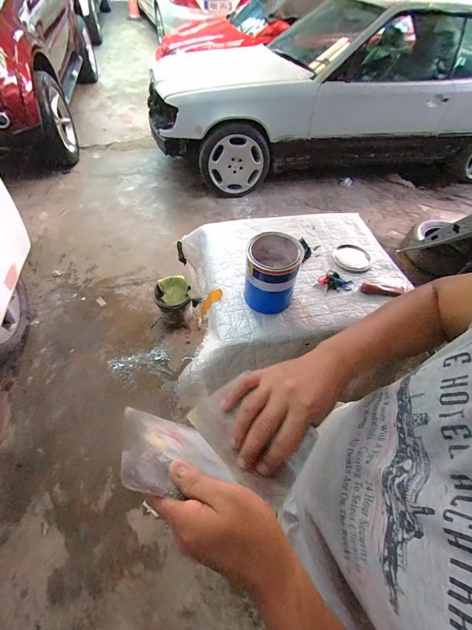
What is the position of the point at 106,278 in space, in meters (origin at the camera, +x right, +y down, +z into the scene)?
(-0.932, -0.262, 2.018)

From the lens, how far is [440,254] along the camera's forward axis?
2.194 metres

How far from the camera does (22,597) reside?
103.8 cm

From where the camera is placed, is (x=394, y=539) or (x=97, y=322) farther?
(x=97, y=322)

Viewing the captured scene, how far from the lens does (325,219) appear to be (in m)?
1.252

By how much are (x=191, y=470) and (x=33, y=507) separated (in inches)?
55.60

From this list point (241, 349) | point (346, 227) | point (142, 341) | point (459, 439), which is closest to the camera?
point (459, 439)

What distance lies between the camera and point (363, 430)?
14.11 inches

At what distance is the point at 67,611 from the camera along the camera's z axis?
1.026 metres

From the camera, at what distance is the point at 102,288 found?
196.8 cm

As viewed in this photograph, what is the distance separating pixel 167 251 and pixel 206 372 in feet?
5.138

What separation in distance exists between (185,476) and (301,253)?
2.254 ft

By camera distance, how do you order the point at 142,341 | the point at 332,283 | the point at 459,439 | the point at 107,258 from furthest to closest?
the point at 107,258
the point at 142,341
the point at 332,283
the point at 459,439

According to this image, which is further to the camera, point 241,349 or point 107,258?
point 107,258

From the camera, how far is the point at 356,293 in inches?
39.08

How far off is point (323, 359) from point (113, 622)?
137.6 centimetres

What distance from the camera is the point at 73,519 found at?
1.216 m

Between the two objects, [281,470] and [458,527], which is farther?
[281,470]

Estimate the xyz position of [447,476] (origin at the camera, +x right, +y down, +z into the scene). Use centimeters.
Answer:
(18.3, 13.9, 24.2)

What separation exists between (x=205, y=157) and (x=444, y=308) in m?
2.652

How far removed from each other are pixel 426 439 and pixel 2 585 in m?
1.633

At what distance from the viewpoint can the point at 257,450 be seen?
298mm

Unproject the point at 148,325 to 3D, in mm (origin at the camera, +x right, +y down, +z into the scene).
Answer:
(-568, 67, 1809)
